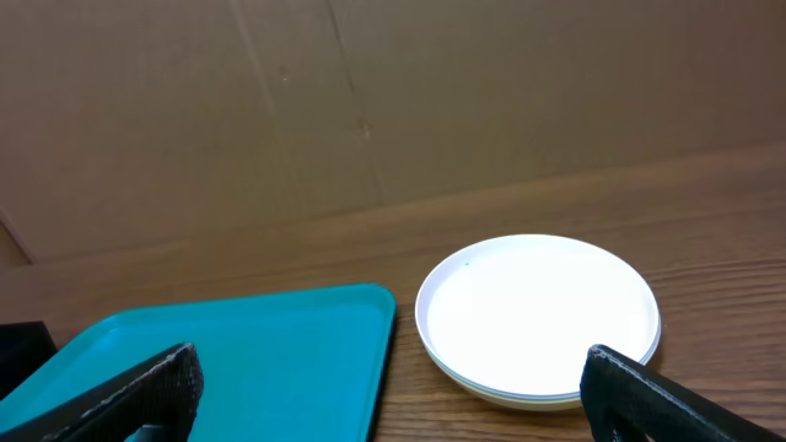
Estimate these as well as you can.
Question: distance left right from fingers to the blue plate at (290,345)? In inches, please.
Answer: That's 4.0 in left.

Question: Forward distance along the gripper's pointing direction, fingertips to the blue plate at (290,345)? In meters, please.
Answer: Roughly 0.237 m ahead of the tips.

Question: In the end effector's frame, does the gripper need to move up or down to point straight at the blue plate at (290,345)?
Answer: It's down.

